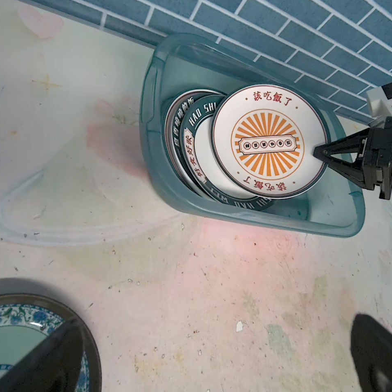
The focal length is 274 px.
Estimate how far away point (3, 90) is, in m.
0.31
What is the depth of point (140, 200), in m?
0.34
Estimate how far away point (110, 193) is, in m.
0.33
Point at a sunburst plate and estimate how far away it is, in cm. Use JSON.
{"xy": [266, 147], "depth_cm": 39.4}
